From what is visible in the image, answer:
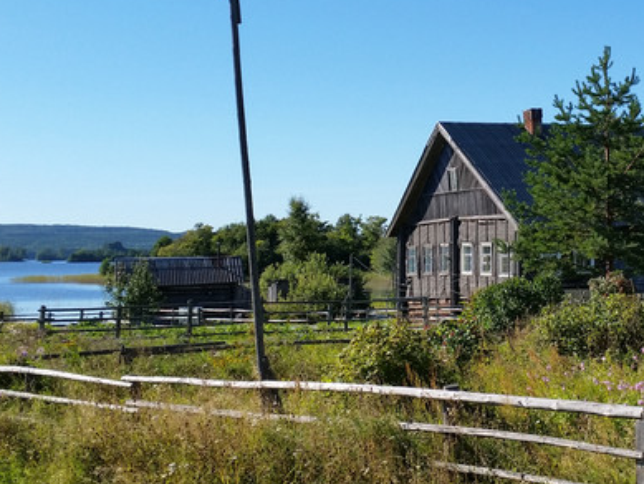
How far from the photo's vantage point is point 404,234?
129 feet

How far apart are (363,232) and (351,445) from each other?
55.7 m

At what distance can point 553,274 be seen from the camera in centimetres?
2334

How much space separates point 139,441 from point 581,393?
4.94m

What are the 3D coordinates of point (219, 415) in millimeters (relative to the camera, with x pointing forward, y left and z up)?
(10391, 906, -1559)

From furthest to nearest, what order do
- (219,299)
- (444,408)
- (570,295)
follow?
(219,299), (570,295), (444,408)

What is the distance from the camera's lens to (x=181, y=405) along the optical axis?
11.1 meters

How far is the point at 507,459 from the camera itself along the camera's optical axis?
9957mm

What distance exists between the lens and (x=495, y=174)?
3332 centimetres

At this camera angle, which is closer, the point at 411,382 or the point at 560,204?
the point at 411,382

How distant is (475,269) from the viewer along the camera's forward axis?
34.5 metres

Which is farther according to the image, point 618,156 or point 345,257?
point 345,257

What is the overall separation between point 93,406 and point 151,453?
2108 millimetres

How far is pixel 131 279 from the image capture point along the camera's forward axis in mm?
49583

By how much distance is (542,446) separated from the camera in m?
10.3

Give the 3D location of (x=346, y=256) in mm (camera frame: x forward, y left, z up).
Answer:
(61630, -1435, -758)

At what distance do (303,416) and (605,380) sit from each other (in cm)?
463

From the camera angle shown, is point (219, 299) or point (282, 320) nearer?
point (282, 320)

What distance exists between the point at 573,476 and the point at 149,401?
14.4 ft

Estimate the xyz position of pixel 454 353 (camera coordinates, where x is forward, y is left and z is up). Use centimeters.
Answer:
(1675, -201, -168)

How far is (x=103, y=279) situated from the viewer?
190 ft

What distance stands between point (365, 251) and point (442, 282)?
89.1ft

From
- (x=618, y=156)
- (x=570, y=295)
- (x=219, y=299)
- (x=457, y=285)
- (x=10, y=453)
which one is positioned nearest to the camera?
(x=10, y=453)
